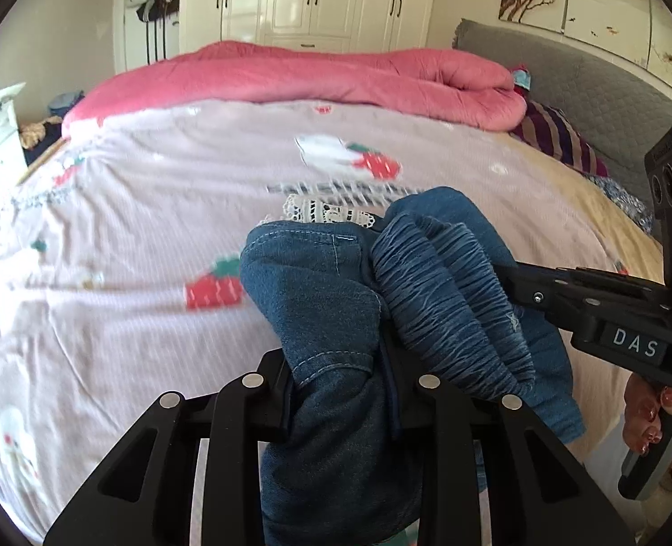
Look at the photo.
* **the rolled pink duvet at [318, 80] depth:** 539 mm
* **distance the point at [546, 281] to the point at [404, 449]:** 95 mm
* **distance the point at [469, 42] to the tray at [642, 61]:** not in this picture
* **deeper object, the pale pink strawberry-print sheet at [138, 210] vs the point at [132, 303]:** the pale pink strawberry-print sheet at [138, 210]
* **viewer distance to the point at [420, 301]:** 108 mm
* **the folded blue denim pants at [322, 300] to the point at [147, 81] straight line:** 849 mm
